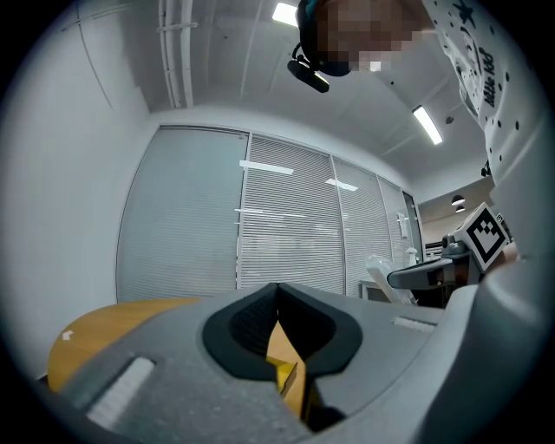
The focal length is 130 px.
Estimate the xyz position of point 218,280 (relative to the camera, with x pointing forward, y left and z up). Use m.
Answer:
(0.917, 0.452, -0.468)

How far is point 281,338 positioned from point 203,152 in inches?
60.34

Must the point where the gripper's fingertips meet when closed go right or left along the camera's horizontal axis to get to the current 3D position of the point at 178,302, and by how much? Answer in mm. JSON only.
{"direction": "left", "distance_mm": 659}

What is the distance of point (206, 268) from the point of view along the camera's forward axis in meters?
0.91

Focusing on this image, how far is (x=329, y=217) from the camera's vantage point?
1.40 metres

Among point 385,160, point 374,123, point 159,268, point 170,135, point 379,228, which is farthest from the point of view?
point 385,160

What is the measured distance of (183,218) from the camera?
3.052ft

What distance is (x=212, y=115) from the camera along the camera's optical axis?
4.037 ft

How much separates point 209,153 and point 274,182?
2.354ft

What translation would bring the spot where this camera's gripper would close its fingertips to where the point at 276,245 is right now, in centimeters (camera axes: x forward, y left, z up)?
(101.6, 1.7, -16.9)

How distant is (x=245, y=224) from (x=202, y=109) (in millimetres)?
1566

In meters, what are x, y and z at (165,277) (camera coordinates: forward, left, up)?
(0.778, 0.861, -0.444)

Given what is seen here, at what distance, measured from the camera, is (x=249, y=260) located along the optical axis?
1.02 metres

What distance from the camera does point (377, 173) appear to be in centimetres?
209.1

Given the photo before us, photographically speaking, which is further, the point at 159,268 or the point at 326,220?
the point at 326,220

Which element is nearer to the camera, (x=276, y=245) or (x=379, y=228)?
(x=276, y=245)

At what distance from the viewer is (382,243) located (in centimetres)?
167.2

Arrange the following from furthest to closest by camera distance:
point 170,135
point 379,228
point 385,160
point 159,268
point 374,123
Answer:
point 385,160
point 374,123
point 379,228
point 170,135
point 159,268

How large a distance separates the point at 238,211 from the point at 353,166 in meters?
1.89

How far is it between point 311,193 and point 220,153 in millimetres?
1041

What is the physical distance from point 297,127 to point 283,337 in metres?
2.19

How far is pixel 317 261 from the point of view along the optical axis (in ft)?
4.02

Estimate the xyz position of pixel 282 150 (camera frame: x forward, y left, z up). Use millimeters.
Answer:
(1412, -58, 813)

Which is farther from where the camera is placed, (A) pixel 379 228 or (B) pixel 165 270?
(A) pixel 379 228

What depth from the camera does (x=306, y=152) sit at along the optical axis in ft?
5.05

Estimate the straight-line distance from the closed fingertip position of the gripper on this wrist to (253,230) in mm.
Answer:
1005

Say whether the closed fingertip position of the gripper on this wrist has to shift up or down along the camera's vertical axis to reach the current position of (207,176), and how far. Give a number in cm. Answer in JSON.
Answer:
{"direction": "up", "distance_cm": 45.2}
